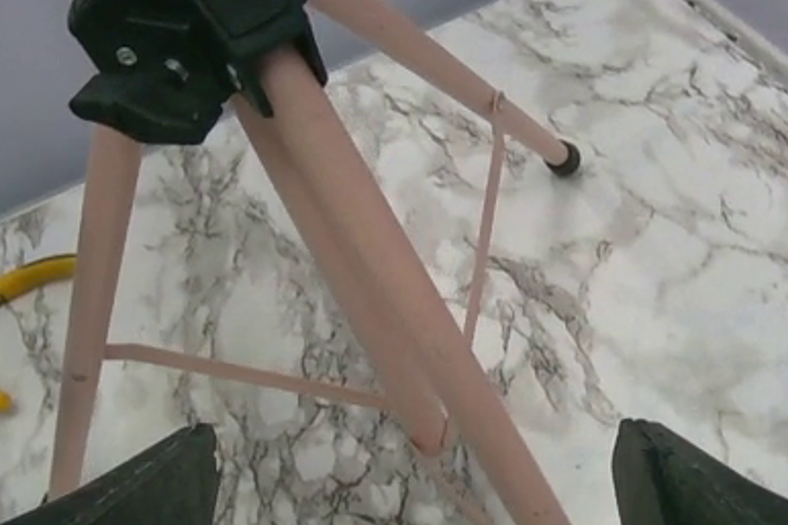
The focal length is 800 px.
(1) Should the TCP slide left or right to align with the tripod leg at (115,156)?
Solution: left
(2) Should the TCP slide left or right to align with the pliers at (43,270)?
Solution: left
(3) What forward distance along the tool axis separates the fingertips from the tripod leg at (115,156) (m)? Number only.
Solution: 0.070
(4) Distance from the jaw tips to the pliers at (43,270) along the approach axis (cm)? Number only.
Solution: 28.3
